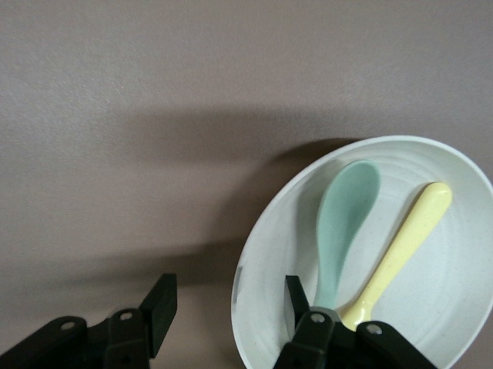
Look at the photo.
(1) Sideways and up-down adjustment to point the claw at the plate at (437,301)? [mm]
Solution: Go 161 millimeters to the right and 35 millimeters down.
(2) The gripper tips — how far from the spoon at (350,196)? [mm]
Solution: 92 millimeters from the fingertips.
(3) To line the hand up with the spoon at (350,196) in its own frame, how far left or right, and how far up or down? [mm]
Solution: The sideways and vertical offset from the gripper's axis to the spoon at (350,196) is 71 millimeters to the right and 56 millimeters up.
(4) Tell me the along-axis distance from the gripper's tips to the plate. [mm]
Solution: 69 millimeters.
